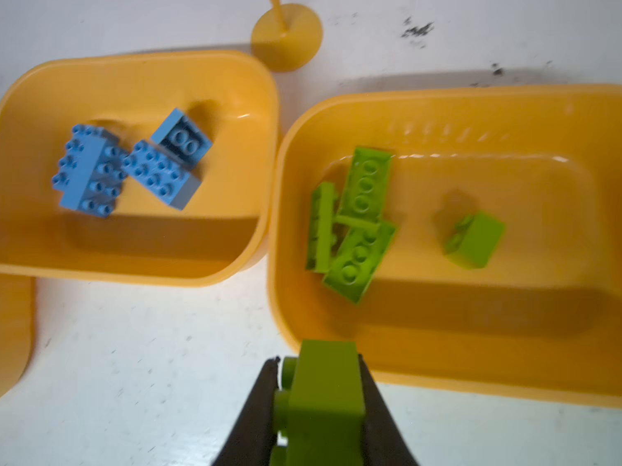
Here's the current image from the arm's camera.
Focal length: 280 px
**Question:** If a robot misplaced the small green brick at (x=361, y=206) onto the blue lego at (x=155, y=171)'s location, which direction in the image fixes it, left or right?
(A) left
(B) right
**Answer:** B

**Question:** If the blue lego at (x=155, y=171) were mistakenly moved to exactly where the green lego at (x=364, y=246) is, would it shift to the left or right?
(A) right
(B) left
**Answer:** A

